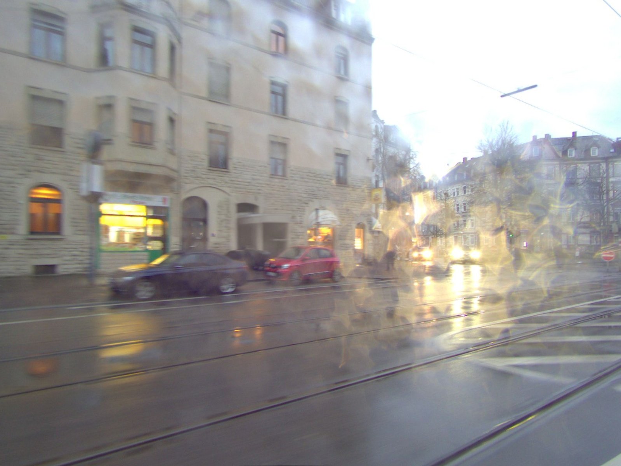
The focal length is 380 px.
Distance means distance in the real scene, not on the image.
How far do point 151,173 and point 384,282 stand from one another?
1122 cm

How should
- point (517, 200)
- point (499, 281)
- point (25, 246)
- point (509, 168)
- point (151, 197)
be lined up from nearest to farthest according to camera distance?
point (25, 246)
point (151, 197)
point (499, 281)
point (517, 200)
point (509, 168)

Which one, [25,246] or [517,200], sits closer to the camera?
[25,246]

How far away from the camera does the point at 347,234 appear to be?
2574 cm

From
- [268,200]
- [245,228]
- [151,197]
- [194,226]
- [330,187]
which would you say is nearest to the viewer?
[151,197]

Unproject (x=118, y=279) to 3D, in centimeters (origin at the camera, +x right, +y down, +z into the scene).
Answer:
(-571, 131, 1103)

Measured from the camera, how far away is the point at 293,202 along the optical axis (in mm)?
22948

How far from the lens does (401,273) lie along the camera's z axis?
21015mm

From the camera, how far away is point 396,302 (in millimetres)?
9589

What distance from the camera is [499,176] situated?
3957cm

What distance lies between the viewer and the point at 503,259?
112 ft

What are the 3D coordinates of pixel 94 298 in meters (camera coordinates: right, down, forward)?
(-6.27, 1.82, 10.70)

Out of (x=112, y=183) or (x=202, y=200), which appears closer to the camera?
(x=112, y=183)

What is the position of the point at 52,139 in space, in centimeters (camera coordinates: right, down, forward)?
(-1085, -378, 1548)

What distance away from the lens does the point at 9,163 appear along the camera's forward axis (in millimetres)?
14373

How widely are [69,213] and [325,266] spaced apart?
11101mm

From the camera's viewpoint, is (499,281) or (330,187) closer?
(330,187)

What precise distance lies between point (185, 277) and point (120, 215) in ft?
33.7

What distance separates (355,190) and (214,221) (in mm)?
10622

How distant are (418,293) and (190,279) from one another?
720 cm

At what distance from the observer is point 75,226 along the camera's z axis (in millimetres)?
15719

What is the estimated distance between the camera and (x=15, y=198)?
14.5 m

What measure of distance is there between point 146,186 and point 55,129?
164 inches
